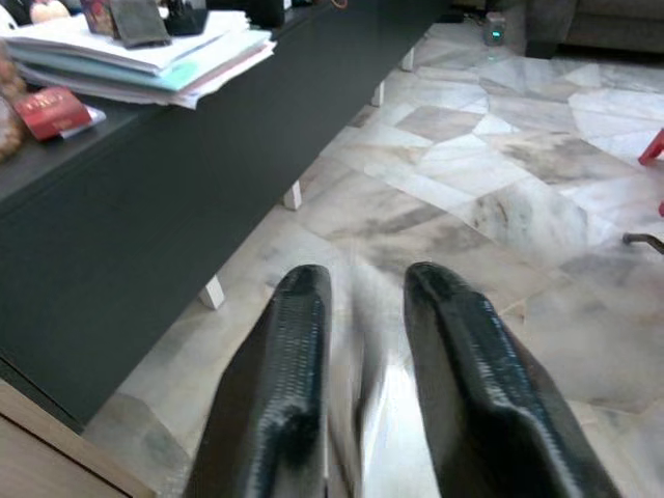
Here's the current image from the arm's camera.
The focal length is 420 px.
whats closer to the camera the spot at <73, 102> or the spot at <612, 319>
Format: JSON
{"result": "spot at <73, 102>"}
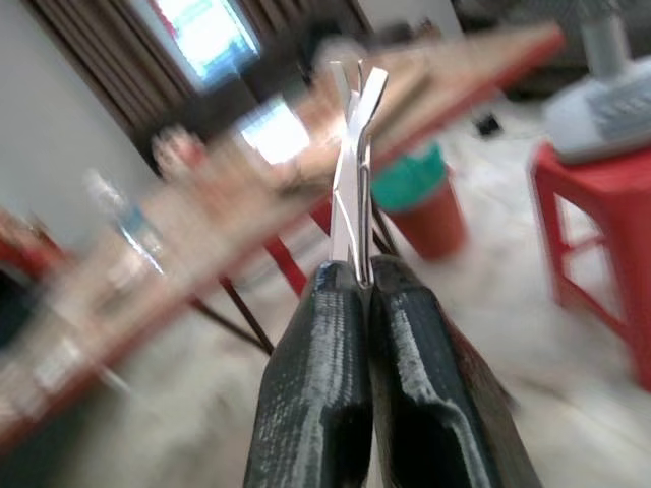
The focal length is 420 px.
whats closer to the camera the spot at <633, 319> or the spot at <365, 228>
Format: JSON
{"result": "spot at <365, 228>"}
